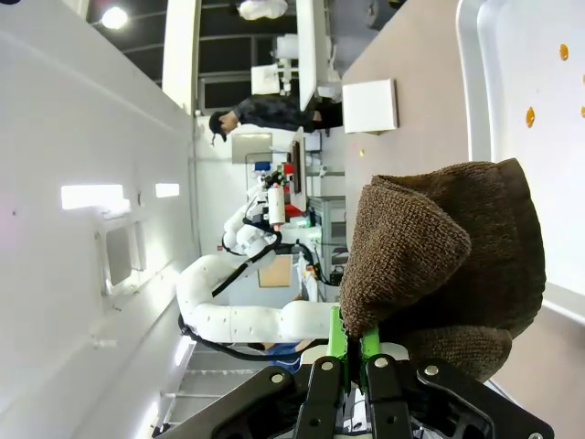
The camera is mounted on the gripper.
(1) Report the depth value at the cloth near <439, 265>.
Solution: 0.11 meters from the camera.
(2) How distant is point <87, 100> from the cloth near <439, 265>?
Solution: About 3.10 meters apart.
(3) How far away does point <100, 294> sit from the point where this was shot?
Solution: Its depth is about 2.55 meters.
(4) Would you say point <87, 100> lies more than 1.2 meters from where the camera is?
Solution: yes
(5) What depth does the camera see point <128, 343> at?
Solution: Its depth is about 2.98 meters.
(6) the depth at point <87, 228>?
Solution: About 2.44 meters.
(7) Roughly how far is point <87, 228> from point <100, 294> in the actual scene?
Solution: It's about 0.59 meters.
